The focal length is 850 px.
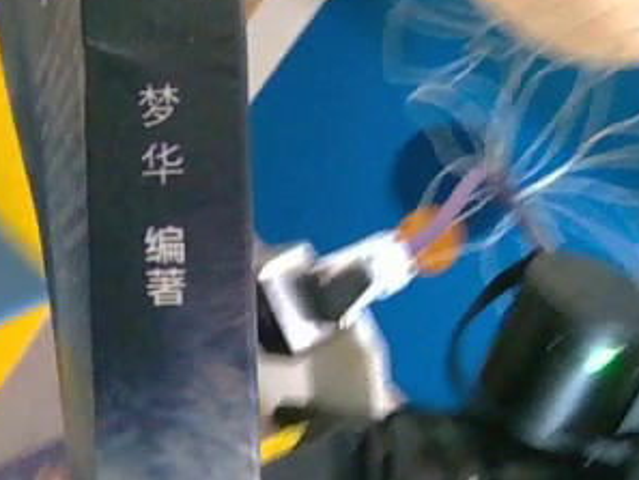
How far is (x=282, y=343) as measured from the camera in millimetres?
332

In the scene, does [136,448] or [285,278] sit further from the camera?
[285,278]

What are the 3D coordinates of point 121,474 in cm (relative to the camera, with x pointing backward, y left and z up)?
(-6.2, 1.5, -1.8)

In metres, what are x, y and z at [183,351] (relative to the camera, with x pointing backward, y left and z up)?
(-0.063, 0.010, -0.008)

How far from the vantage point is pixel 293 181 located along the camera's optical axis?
2.831 ft

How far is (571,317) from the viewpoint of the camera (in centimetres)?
32.6

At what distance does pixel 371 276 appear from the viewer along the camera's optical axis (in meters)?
0.33

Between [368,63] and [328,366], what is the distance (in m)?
0.52

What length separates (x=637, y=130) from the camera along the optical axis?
72.4 cm

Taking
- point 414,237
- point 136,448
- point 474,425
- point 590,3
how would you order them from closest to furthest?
1. point 136,448
2. point 474,425
3. point 590,3
4. point 414,237

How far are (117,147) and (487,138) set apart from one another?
2.415 feet

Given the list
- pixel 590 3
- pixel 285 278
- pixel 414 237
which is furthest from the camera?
pixel 414 237

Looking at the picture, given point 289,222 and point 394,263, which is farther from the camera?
point 289,222

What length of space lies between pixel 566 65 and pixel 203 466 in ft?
2.38

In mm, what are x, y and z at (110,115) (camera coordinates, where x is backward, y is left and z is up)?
(-64, 16, 10)

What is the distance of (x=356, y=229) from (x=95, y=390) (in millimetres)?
781

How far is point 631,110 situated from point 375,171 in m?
0.22

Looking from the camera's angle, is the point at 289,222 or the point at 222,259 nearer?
the point at 222,259

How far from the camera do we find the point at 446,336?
81.7cm

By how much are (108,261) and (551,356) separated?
11.37 inches

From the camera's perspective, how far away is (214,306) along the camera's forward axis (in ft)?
0.21

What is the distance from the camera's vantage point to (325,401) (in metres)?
0.34

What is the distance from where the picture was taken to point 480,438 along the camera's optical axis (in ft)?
1.17
